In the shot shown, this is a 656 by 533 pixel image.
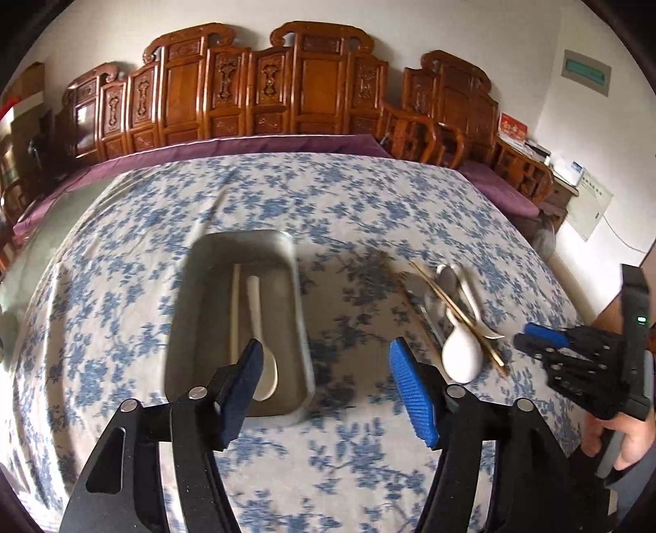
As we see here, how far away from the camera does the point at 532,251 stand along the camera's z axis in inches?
17.87

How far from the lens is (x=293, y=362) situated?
0.796 ft

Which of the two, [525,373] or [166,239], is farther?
[166,239]

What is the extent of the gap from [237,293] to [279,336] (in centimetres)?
7.8

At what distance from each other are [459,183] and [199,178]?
0.699 m

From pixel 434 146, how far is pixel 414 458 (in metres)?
0.865

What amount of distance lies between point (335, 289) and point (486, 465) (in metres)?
0.280

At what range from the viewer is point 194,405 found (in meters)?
0.071

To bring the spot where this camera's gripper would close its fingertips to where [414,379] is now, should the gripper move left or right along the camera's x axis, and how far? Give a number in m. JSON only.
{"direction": "right", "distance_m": 0.032}

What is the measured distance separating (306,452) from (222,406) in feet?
0.504

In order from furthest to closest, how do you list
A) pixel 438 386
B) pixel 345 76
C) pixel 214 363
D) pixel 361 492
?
pixel 345 76
pixel 214 363
pixel 361 492
pixel 438 386

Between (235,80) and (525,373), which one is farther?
(235,80)

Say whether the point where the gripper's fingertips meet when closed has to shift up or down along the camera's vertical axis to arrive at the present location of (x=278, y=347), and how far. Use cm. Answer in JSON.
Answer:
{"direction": "down", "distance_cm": 3.6}

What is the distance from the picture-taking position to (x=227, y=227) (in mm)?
374

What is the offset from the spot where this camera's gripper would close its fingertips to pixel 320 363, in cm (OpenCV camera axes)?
(-0.7, 5.0, 11.5)

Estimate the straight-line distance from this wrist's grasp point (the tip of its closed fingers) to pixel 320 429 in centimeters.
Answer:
12.3

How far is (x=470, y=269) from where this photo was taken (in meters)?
0.372

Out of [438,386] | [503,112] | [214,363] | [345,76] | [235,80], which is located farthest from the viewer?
[503,112]

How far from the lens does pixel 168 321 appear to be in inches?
9.88

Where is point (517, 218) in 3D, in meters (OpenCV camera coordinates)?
(0.892, -0.286, 0.916)

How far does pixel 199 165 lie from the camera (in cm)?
53.8

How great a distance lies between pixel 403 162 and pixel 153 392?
77.6 centimetres

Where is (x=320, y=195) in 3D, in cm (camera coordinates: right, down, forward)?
(-1.4, -15.9, 46.5)

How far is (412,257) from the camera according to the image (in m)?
0.374

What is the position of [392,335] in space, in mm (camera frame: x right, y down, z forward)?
(74, 65, 276)

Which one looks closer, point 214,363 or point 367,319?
point 214,363

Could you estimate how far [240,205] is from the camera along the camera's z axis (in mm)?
419
